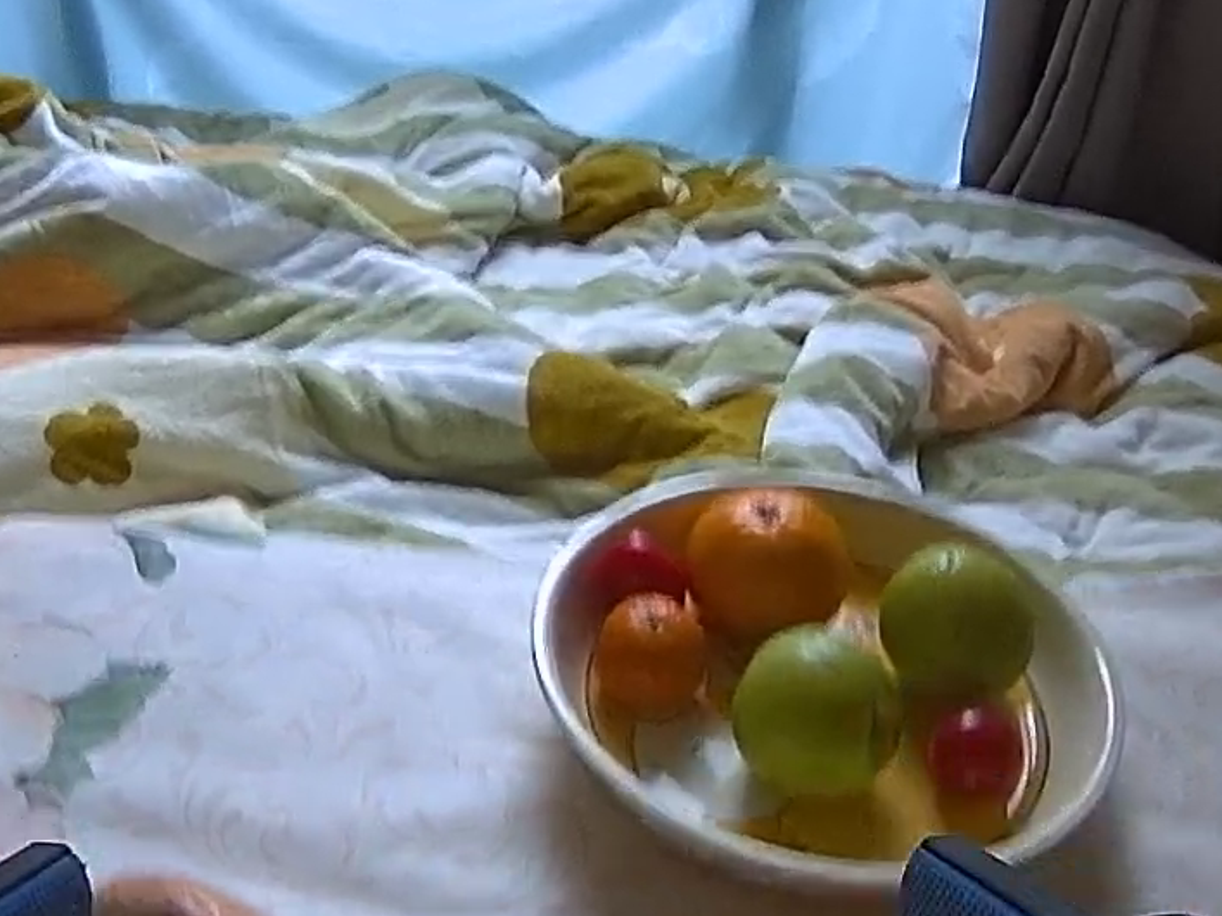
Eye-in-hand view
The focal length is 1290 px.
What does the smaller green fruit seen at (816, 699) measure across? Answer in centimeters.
5.0 cm.

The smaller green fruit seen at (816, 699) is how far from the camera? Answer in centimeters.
36.1 cm.

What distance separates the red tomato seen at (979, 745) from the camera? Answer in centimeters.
37.3 cm.

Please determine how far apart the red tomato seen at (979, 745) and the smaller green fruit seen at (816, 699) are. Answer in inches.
2.3 in.

